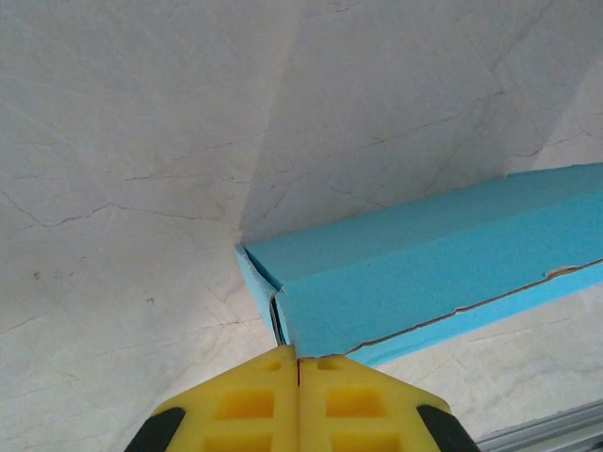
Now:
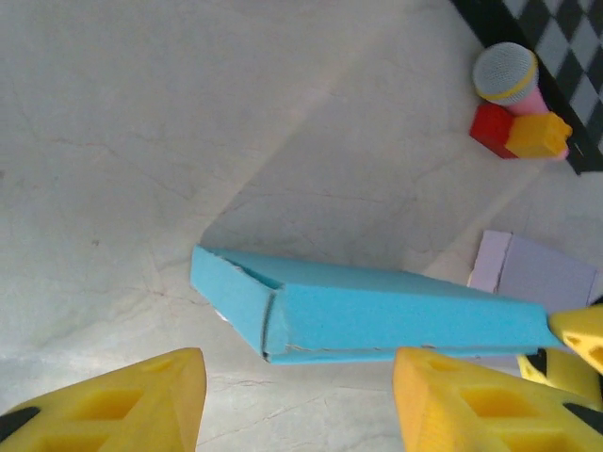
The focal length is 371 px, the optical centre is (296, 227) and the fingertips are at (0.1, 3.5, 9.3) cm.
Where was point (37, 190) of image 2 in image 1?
[74, 275]
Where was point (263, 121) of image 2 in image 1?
[264, 91]
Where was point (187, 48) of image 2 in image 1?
[140, 51]
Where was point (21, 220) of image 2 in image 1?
[75, 307]
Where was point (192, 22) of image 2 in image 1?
[130, 17]
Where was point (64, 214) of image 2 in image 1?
[109, 286]
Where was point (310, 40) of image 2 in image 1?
out of view
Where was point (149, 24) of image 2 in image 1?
[86, 47]
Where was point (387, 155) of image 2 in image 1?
[443, 52]
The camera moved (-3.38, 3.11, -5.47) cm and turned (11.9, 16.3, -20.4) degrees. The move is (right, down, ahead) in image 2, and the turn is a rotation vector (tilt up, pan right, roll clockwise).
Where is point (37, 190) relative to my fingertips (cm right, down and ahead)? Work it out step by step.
Match in image 1: (74, 275)
Lens distortion: small
Corrected for the turn = (74, 275) rotated by (-11.9, -16.3, 20.4) degrees = (-134, 250)
Disparity in x = -134 - 37 = -171 px
Pixels from centre = -134 - 296 = -430 px
Depth = (focal length * move right - pixels from centre * move ahead) / disparity = (371 * (-3.38) - (-430) * (-5.47)) / (-171) = (-1253.98 - 2352.1) / (-171) = -3606.08 / (-171) = 21.1 cm
Right of the camera: about -14.9 cm
Down from the camera: about -2.1 cm
Offset = (right, down, depth) - fingertips = (-14.9, -2.1, 21.1) - (0.1, 3.5, 9.3) = (-15.0, -5.6, 11.8) cm
Between the fingers? no
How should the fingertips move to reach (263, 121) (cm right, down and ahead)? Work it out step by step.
Match in image 1: (264, 91)
Lens distortion: small
Corrected for the turn = (264, 91) rotated by (-11.9, -16.3, 20.4) degrees = (196, 147)
Disparity in x = 196 - 263 = -67 px
Pixels from centre = 196 - 296 = -100 px
Depth = (focal length * move right - pixels from centre * move ahead) / disparity = (371 * (-3.38) - (-100) * (-5.47)) / (-67) = (-1253.98 - 547) / (-67) = -1800.98 / (-67) = 26.9 cm
Right of the camera = (x - centre x) * depth / focal length = (263 - 296) * 26.9 / 371 = -2.4 cm
Down from the camera = (y - centre y) * depth / focal length = (121 - 227) * 26.9 / 371 = -7.7 cm
Offset = (right, down, depth) - fingertips = (-2.4, -7.7, 26.9) - (0.1, 3.5, 9.3) = (-2.5, -11.2, 17.6) cm
Between the fingers? no
